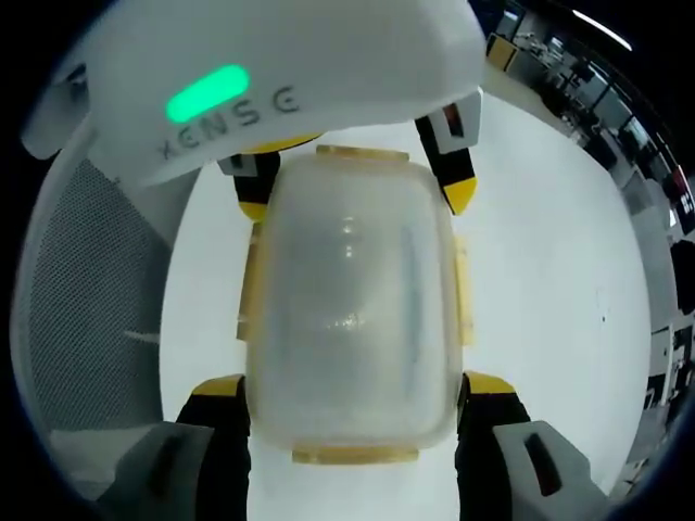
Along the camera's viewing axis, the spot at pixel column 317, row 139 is 0.234 metres out.
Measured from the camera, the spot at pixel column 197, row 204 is 0.201 metres away.
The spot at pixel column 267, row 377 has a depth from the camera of 0.097 metres.
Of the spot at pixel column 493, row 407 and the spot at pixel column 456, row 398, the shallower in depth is the spot at pixel column 493, row 407.
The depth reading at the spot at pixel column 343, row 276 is 0.118 metres.
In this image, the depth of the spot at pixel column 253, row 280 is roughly 0.116 metres.
